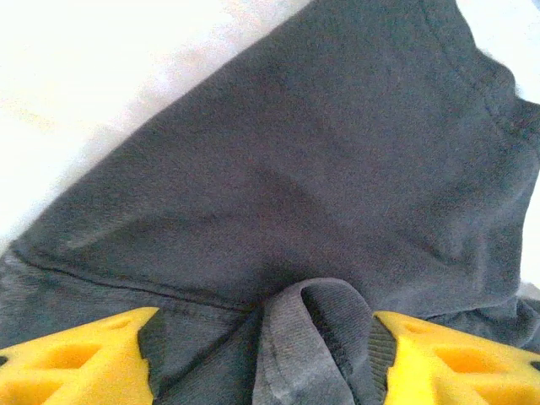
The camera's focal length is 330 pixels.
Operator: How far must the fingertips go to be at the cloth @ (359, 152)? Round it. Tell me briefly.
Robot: Straight-line range from the fingertips to the cloth @ (359, 152): 4 in.
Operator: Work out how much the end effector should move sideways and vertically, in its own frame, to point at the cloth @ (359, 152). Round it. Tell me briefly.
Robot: It's 2 in to the right and 1 in up.
